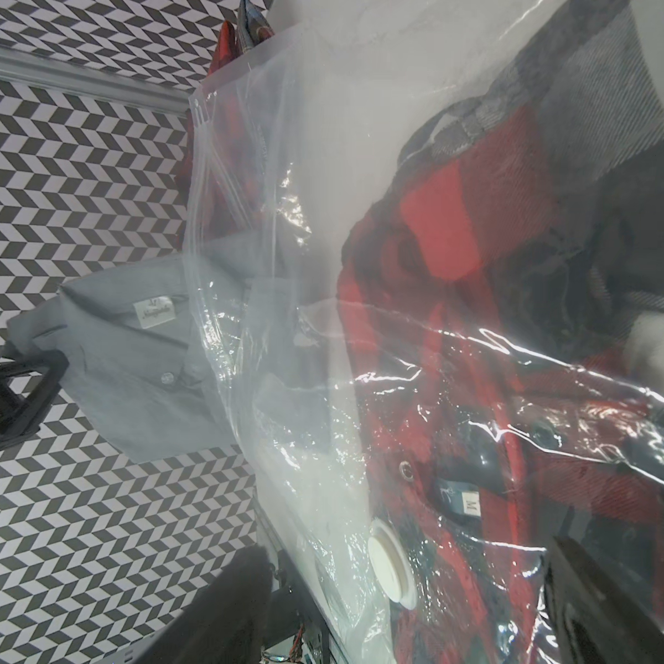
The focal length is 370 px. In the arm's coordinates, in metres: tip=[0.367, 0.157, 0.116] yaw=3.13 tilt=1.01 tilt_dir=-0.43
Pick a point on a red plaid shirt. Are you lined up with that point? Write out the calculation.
Red plaid shirt: at (509, 420)
Where the gripper would land, going straight down: (555, 474)
Error right in the picture ≈ -0.017 m
Error up in the picture ≈ 0.015 m
Picture right, in the arm's axes = (cos(yaw), sin(yaw)) = (cos(3.13), sin(3.13)) = (-1.000, 0.012)
Picture up, in the arm's axes = (-sin(yaw), cos(yaw)) = (-0.012, -1.000)
Move = error right × picture right + error up × picture up = -0.017 × (-1.000, 0.012) + 0.015 × (-0.012, -1.000) = (0.017, -0.015) m
Goal = tip + move = (0.367, 0.157) + (0.017, -0.015) = (0.384, 0.142) m
Length of the move = √(0.017² + (-0.015)²) = 0.023 m
Lined up (within 0.02 m)? 0.023 ≥ 0.02, so no
